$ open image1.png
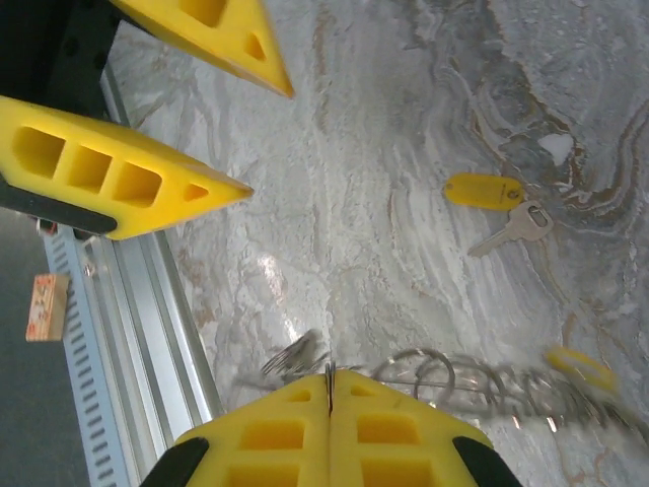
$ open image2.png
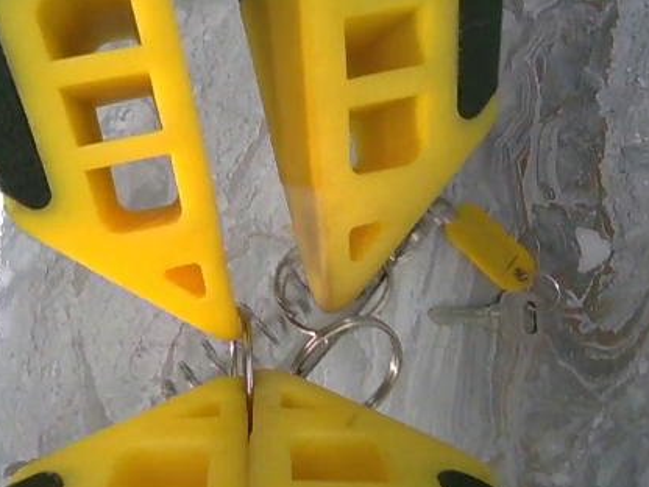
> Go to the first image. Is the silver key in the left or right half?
right
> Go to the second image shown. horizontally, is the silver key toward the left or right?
right
